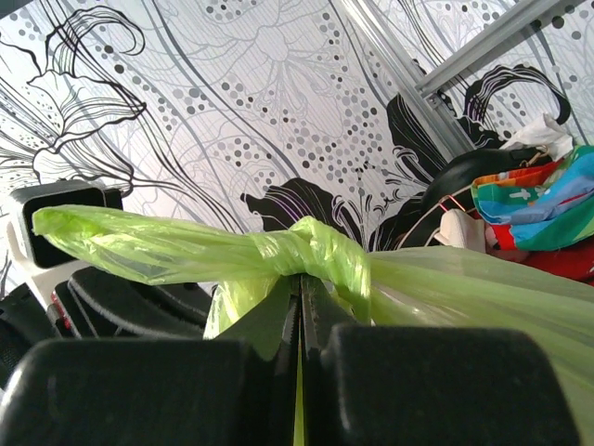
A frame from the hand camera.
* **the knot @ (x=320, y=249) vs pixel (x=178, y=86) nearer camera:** The knot @ (x=320, y=249)
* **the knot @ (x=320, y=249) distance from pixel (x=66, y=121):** 65.0 centimetres
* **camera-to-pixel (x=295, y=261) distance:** 12.9 centimetres
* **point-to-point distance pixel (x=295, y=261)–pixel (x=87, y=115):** 63.5 centimetres
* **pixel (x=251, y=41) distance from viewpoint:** 67.3 centimetres
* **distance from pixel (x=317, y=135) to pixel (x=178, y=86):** 27.0 centimetres
